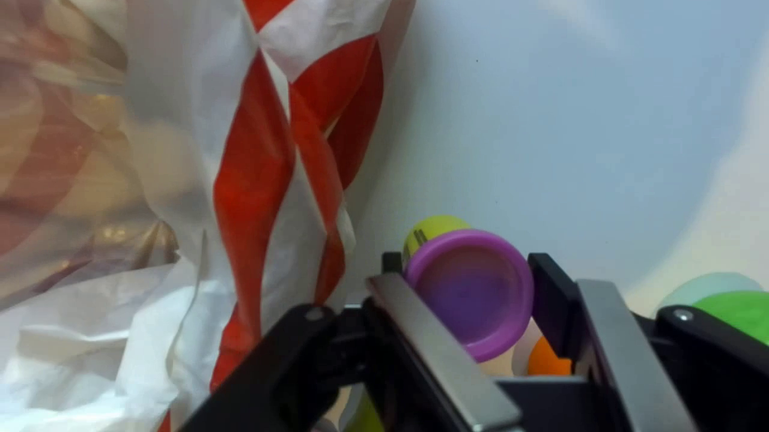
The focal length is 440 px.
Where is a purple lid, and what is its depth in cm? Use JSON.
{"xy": [468, 273], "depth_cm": 15.5}
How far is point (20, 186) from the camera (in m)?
0.21
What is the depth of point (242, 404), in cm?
8.3
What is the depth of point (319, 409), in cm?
11.3
